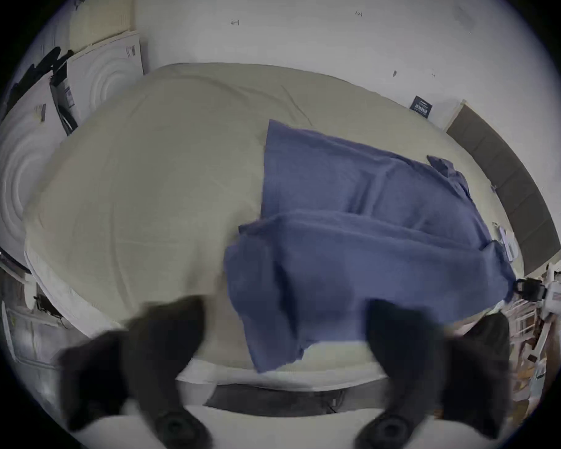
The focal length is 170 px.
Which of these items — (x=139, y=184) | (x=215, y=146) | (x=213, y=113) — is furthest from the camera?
(x=213, y=113)

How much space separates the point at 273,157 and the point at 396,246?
206 mm

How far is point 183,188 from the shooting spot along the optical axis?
19.6 centimetres

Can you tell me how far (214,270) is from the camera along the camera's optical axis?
16.0cm

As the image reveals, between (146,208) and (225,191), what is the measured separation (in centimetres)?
10.6

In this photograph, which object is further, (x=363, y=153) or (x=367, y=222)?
(x=363, y=153)

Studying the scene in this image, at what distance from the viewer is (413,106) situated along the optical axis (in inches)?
30.81

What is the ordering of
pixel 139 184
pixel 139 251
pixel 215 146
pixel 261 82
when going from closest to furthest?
pixel 139 251
pixel 139 184
pixel 215 146
pixel 261 82

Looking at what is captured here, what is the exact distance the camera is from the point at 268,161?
0.779ft

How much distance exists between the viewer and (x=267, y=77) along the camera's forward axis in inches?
19.17

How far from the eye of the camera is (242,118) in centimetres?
29.2

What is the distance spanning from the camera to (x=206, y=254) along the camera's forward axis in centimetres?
16.5

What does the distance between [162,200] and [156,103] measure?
375 millimetres

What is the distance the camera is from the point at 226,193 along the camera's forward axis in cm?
20.2

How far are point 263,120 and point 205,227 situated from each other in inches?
9.33

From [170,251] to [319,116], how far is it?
0.38 m

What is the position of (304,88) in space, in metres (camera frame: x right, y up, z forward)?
(0.073, 0.442, 0.455)

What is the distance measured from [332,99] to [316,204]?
1.450 feet

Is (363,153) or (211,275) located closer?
(211,275)

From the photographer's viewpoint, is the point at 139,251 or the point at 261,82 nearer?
the point at 139,251

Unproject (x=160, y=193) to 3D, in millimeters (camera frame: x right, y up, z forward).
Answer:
(-154, 39, 188)

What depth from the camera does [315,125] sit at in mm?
313

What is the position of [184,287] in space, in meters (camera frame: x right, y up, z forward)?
(-0.093, -0.060, 0.146)
